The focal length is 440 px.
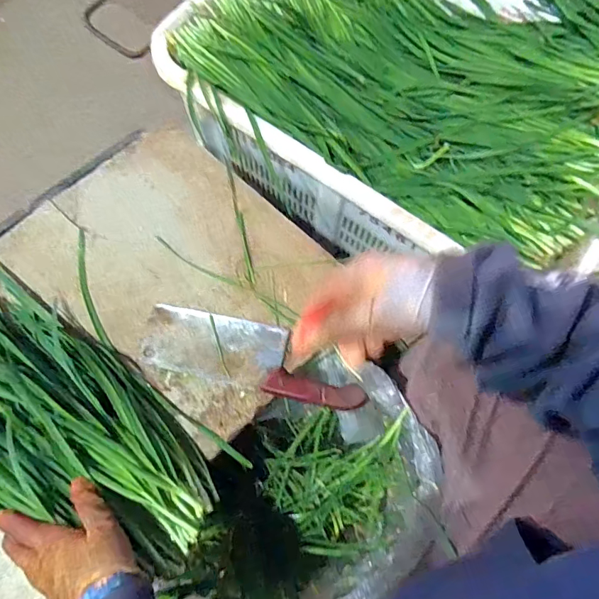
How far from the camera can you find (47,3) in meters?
1.244

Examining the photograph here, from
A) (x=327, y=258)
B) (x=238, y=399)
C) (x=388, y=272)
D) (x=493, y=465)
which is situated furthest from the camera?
(x=327, y=258)

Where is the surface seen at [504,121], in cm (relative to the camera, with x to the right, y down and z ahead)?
(30.4, -26.4, 66.0)

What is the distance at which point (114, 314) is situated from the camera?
572 mm

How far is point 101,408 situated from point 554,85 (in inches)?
28.89

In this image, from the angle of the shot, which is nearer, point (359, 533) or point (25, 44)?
point (359, 533)

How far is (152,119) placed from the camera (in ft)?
4.490

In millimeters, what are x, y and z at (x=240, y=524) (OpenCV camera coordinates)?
(-88, 332, 656)

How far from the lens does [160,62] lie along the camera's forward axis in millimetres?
628

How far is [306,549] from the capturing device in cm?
61.4

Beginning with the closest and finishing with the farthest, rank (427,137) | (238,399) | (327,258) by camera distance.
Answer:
(238,399) < (327,258) < (427,137)

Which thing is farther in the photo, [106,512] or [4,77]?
[4,77]

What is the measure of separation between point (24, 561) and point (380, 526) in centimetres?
42.5

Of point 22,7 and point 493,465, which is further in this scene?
point 22,7

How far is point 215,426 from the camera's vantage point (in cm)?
53.1

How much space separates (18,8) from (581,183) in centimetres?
143.4

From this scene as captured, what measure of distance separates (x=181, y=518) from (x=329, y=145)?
496mm

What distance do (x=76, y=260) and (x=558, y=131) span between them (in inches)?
27.17

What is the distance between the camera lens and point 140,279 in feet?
1.929

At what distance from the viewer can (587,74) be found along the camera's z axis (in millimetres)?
611

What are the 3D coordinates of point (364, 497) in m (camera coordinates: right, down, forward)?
(0.093, 0.282, 0.634)

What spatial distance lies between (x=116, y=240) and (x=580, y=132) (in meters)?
0.660

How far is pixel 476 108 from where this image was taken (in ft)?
2.214
